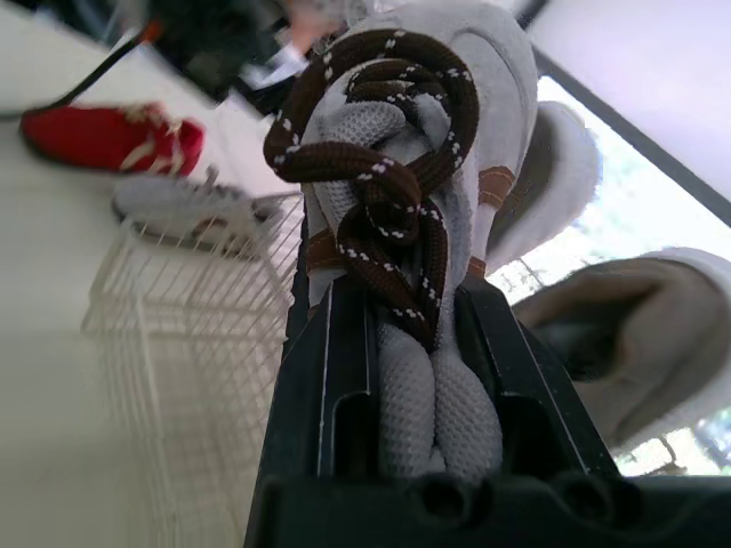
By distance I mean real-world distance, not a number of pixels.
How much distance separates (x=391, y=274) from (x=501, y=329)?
19 mm

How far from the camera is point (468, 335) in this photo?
2.70 inches

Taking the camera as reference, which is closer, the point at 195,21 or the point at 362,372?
the point at 362,372

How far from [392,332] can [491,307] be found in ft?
0.056

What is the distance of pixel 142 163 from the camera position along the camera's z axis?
43.4cm

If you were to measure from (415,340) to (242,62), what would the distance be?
0.191 metres

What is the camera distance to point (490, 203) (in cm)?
10.3

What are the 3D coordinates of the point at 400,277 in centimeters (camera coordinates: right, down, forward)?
(0.5, 0.0, 7.0)

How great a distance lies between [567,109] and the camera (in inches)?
7.58

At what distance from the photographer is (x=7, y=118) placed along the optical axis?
42.1 cm

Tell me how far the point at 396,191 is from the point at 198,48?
186 mm

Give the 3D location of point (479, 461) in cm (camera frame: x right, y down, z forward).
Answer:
(1.5, 2.4, 5.8)

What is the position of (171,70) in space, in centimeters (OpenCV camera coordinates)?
(-9.4, -9.9, 21.2)

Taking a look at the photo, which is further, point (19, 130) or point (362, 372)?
point (19, 130)

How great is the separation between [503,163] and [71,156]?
435 mm

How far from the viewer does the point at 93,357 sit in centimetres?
30.9

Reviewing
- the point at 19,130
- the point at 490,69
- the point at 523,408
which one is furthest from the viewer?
the point at 19,130

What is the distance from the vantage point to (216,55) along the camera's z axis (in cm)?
20.5

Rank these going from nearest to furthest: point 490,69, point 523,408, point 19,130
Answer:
1. point 523,408
2. point 490,69
3. point 19,130

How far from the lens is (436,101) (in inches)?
3.06

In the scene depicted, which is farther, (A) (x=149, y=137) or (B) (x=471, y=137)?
(A) (x=149, y=137)

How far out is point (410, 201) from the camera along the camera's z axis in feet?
0.213
